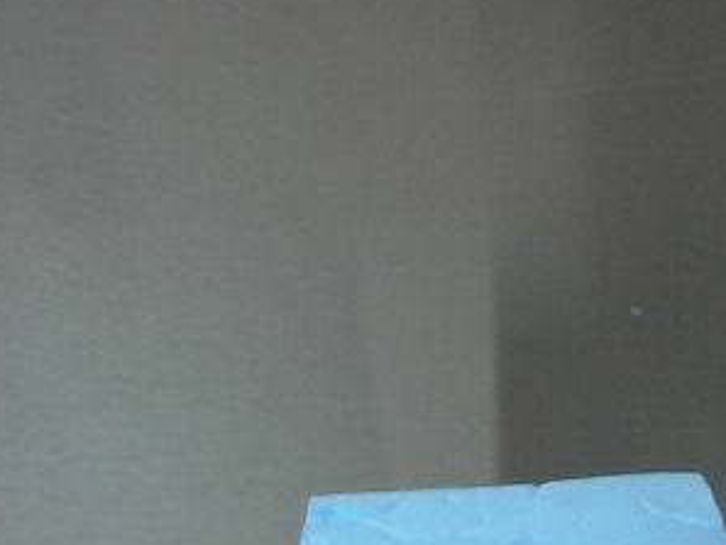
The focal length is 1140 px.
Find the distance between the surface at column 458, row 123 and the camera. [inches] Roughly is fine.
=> 9
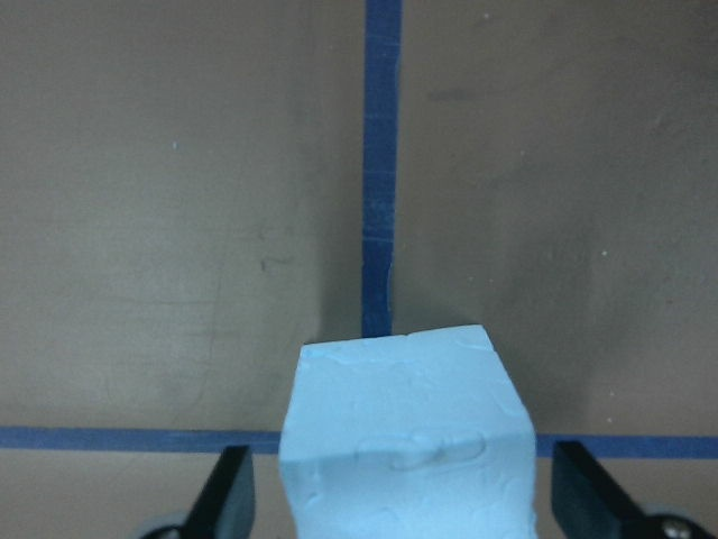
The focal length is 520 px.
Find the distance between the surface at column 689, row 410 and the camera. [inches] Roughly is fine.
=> 7
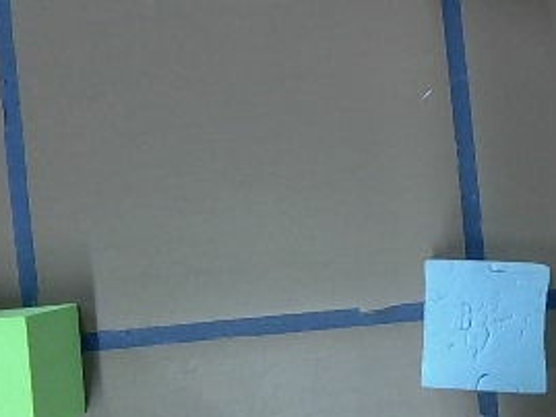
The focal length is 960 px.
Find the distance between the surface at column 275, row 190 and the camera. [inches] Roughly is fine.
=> 20
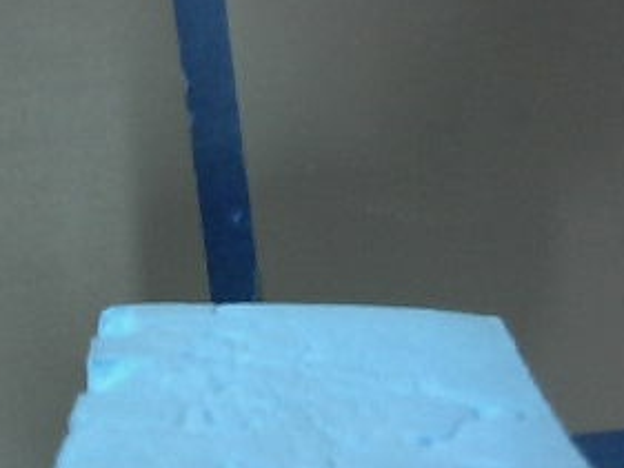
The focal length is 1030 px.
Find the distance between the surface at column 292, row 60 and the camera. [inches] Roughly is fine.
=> 8
